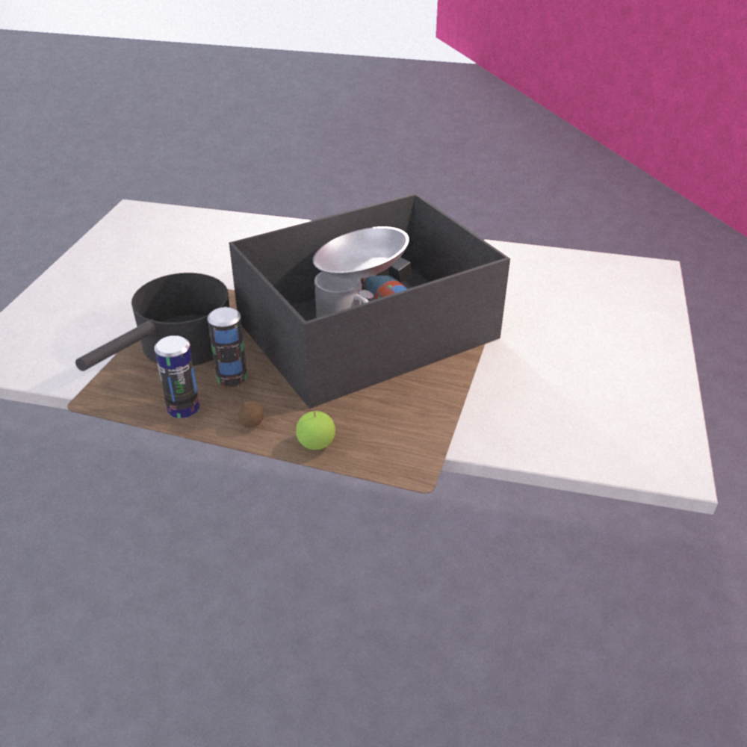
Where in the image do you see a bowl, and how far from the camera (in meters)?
[361, 252], 1.495 meters

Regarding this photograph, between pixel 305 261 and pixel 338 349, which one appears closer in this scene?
pixel 338 349

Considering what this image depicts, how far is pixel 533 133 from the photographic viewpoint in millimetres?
4392

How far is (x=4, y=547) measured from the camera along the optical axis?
207.9cm

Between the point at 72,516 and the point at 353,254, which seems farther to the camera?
the point at 72,516

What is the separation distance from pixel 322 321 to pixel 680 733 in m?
1.221

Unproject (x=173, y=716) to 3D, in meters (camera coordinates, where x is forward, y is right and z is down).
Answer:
(1.716, -0.434, 0.746)

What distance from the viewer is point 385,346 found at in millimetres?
1325

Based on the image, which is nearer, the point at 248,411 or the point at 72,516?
the point at 248,411

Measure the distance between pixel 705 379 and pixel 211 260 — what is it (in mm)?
1775

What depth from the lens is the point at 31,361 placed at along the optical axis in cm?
141.2

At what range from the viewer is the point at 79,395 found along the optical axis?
4.382 ft

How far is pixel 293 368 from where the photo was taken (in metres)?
1.315

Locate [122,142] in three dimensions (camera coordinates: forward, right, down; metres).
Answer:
(4.259, -1.352, -1.247)

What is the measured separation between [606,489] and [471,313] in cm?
39.1

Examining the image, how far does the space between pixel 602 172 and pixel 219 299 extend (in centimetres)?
302.4

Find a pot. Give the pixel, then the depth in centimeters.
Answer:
(169, 307), 149.8 centimeters

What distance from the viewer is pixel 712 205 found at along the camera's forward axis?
360.4 centimetres

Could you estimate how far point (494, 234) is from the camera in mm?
3461
